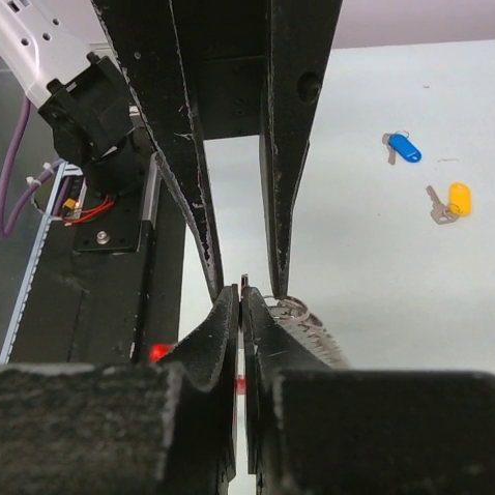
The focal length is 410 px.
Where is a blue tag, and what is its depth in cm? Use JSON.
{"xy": [402, 145], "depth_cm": 49.1}
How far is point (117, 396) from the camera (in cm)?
3.3
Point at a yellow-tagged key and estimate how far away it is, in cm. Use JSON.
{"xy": [460, 205], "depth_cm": 43.9}
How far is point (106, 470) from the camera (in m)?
0.030
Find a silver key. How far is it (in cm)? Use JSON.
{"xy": [441, 214], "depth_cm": 43.9}
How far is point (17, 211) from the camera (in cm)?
45.5
